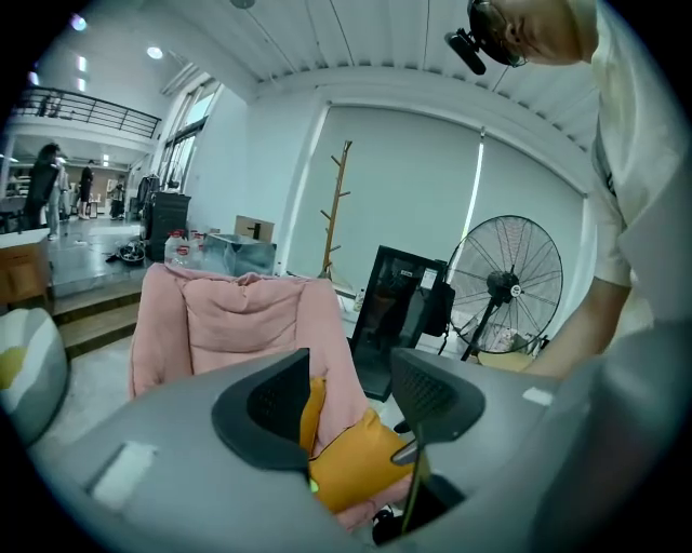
(1) Along the viewing direction, how far away is the point at <329, 217> (cm)?
Solution: 106 centimeters
(2) In this picture, how far from the camera is the point at <429, 326> (cm)?
Solution: 135 centimeters
(3) Work out how far the point at <249, 147> is from the camera's viewpoint. Give it in cm.
Solution: 151 centimeters
(4) Estimate the camera's range to the point at <385, 241>. Give it in cm.
Solution: 153 centimeters
(5) distance camera the point at <348, 301>
Give it in cm.
Solution: 172 centimeters
